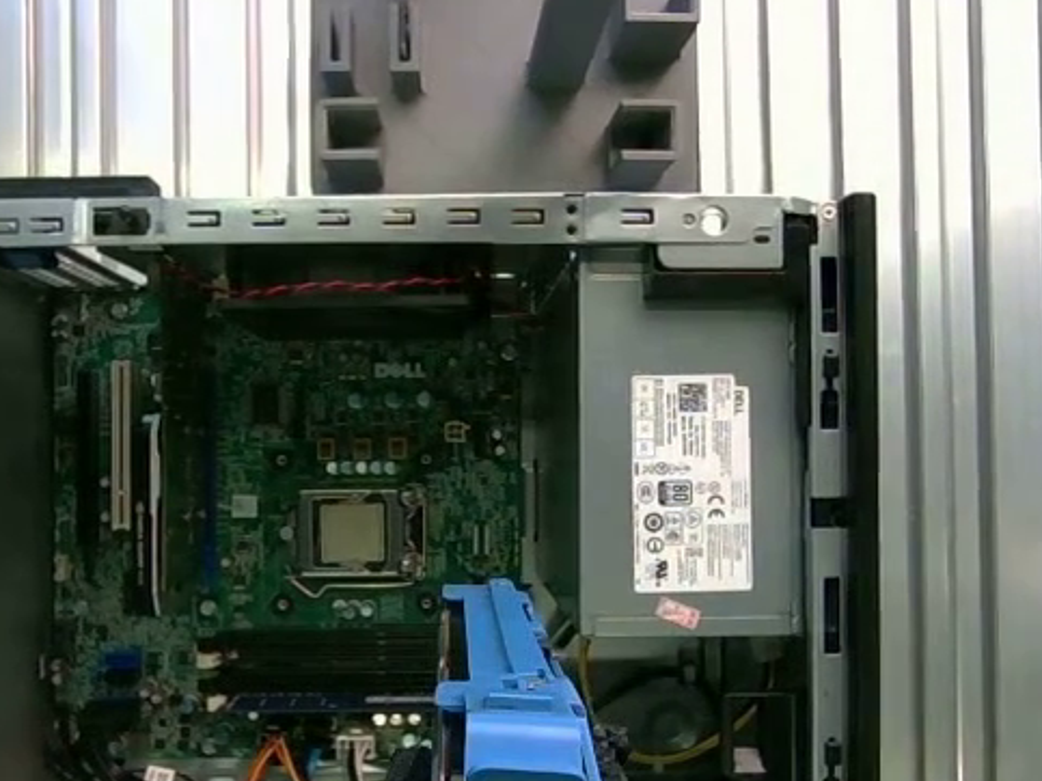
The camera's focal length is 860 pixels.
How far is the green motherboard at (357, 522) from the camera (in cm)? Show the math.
Physical size ≈ 24.2 cm
Opposite edges: (56, 524), (522, 522)
Apparent size = √((522 - 56)² + (524 - 522)²) = 466 px
Distance = focal length × physical size / apparent size = 860 × 24.2 / 466 = 44.7 cm
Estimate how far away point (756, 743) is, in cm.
31.0
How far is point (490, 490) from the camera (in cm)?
44.5
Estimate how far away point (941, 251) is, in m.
0.464
